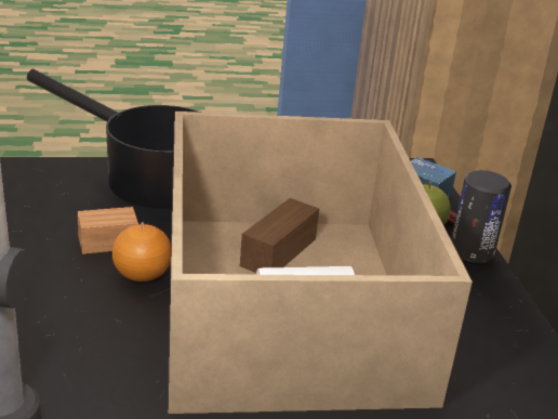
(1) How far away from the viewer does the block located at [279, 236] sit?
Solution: Its depth is about 1.103 metres.
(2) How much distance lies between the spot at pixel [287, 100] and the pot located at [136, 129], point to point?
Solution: It comes to 1.513 metres.
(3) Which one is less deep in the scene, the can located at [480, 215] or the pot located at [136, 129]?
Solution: The can is nearer.
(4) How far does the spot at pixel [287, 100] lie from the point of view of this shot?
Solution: It's 2.817 metres away.
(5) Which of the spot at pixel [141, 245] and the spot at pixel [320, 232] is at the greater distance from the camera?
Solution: The spot at pixel [320, 232] is more distant.
